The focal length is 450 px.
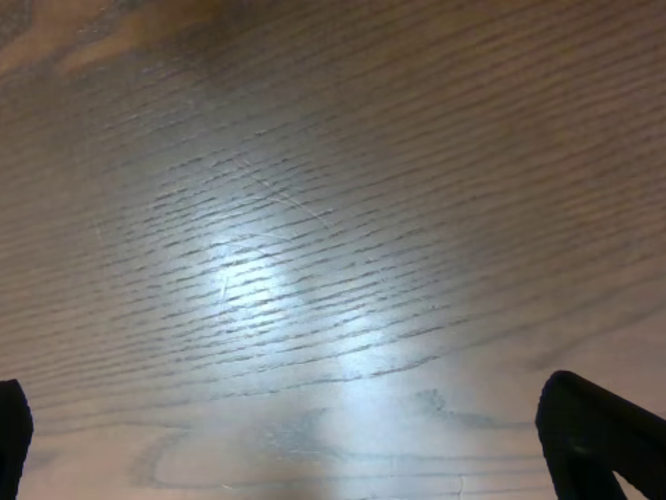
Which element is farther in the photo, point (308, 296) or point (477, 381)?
point (477, 381)

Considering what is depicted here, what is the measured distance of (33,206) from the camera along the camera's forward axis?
0.577 feet

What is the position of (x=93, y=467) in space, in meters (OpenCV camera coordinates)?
(-0.142, 0.129, 0.255)

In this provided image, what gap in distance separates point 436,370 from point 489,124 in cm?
11.4

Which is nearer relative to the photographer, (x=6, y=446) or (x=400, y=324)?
(x=6, y=446)

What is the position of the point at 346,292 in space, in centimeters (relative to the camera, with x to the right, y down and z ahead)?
(0.5, 1.8, 19.6)

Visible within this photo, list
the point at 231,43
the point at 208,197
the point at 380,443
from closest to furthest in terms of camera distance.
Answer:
the point at 231,43 < the point at 208,197 < the point at 380,443

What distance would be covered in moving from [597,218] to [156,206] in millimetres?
172

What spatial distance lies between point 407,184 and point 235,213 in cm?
6.8

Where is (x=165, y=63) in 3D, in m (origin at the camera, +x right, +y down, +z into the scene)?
(-0.058, -0.065, 0.151)

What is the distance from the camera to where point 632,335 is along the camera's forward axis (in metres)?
0.207

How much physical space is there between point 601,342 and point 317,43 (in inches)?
6.91

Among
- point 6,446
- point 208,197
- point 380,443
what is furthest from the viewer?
point 380,443

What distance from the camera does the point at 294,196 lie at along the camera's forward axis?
175 millimetres

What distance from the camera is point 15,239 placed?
183mm

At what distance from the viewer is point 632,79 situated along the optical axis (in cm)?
15.7

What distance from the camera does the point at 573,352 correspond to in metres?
0.212

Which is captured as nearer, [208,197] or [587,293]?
[208,197]

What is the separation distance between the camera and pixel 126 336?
20.8 cm

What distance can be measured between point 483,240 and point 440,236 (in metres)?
0.017

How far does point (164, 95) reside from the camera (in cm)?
15.6

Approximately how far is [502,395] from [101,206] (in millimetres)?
202

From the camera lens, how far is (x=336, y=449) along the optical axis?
24.4 centimetres
